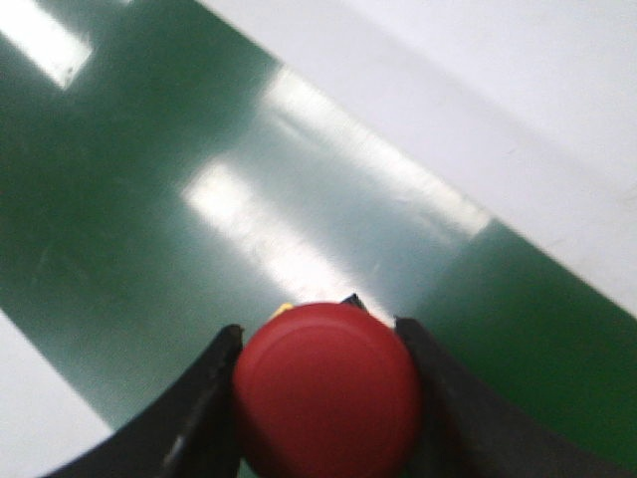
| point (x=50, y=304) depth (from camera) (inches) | 7.5 |
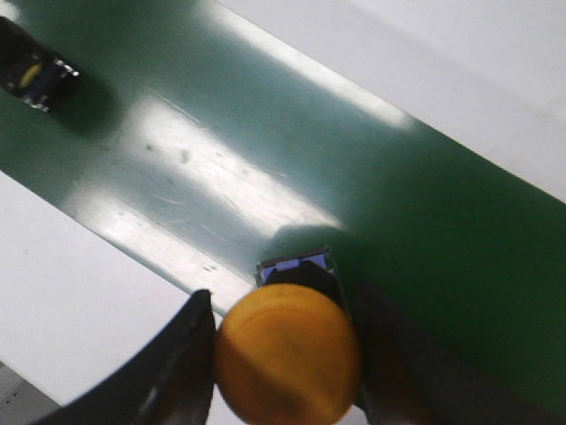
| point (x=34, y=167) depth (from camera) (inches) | 8.5 |
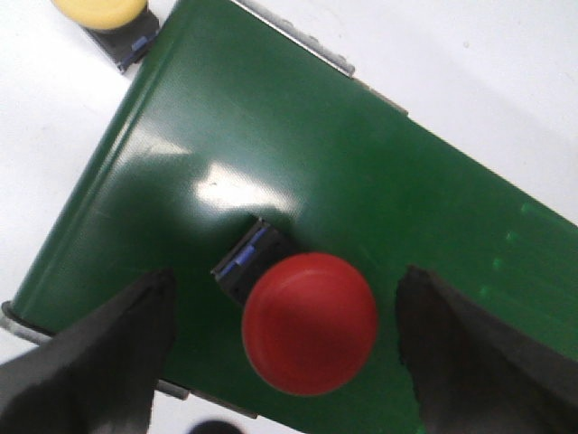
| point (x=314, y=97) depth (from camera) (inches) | 7.8 |
